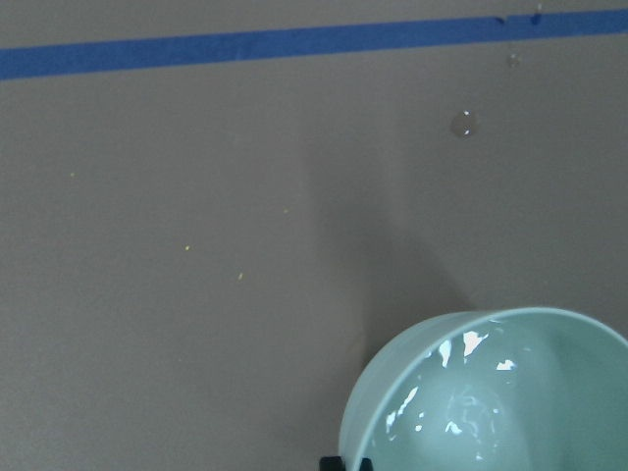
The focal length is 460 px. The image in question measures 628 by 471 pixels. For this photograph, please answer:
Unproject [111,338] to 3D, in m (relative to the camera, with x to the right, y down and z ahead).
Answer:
(-0.078, 0.039, 0.176)

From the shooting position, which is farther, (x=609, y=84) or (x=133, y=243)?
(x=609, y=84)

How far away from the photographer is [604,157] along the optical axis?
8.22 inches

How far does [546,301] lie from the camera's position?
0.703ft

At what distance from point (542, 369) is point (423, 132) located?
11.2cm

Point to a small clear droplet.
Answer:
(462, 126)

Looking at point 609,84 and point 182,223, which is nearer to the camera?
point 182,223

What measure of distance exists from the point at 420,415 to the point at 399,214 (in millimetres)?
86

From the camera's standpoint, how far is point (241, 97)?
0.172m

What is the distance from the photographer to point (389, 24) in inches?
7.04

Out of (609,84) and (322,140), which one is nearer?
(322,140)

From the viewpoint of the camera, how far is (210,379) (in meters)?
0.187

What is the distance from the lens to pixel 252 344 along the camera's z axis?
0.617ft

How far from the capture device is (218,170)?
0.572 ft

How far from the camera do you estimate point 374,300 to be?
0.196 meters

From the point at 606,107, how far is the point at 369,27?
0.116 metres

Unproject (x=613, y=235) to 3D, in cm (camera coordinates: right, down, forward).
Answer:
(14.3, -0.1, 21.7)

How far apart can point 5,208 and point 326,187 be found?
11.7 centimetres
